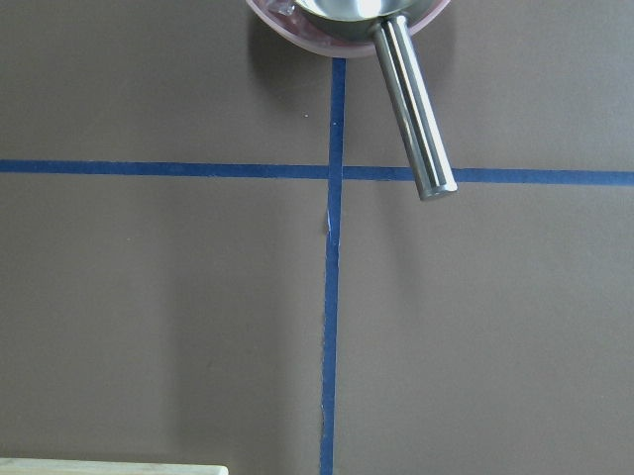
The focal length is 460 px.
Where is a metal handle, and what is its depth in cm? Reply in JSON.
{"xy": [394, 48], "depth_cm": 23.2}
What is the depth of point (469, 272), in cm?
33.6
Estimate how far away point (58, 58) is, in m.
0.347
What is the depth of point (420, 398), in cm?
34.3
